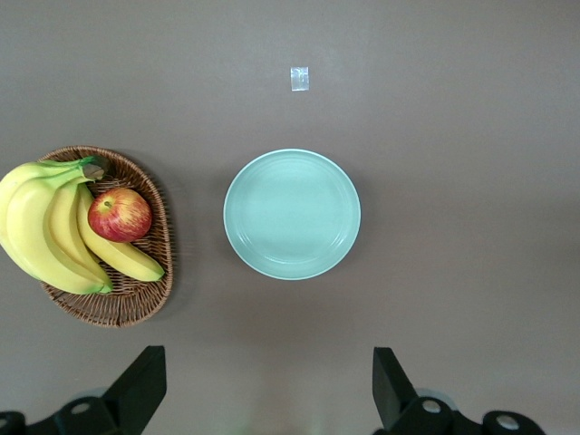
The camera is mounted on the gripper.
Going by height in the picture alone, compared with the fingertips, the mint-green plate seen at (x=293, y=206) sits higher.
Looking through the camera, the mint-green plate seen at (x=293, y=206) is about 525 millimetres away.
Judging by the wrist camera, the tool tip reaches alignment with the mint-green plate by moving up.
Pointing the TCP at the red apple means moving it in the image up.
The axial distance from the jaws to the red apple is 294 millimetres.
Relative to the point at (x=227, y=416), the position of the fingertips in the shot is higher.
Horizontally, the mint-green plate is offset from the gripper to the right.
